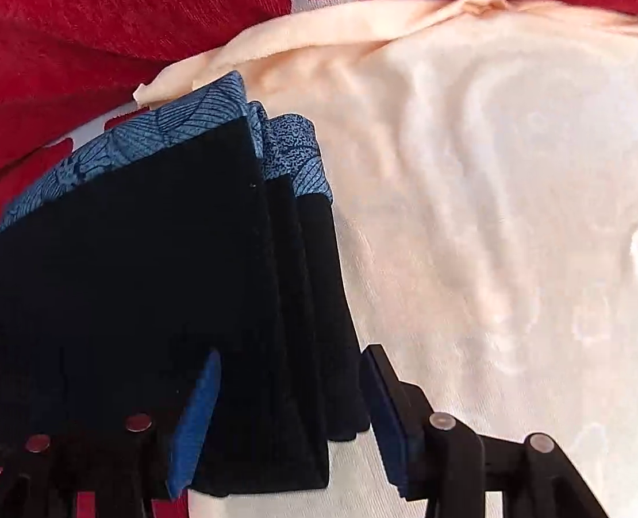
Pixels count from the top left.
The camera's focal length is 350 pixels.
(1) farther from camera: the peach cloth located at (x=527, y=230) than the dark pants located at (x=160, y=288)? (Y/N)
Solution: Y
(2) Range to the point at (x=102, y=363) in cm?
Solution: approximately 13.7 centimeters
(3) Estimate the distance between the camera and the point at (x=184, y=194). Use cm.
Solution: approximately 14.3 centimeters
(4) Can you tell if the point at (x=419, y=315) is more than 25 centimeters away from the camera? (Y/N)
Solution: N
(5) Figure out whether the point at (x=448, y=186) or the point at (x=316, y=478) is nearer the camera.
Solution: the point at (x=316, y=478)
(6) Estimate how far from the lens the point at (x=334, y=281) is. Use cm.
Solution: approximately 15.1 centimeters
(7) How far is the point at (x=185, y=115) from me, looking through this camera in cm?
Solution: approximately 15.1 centimeters
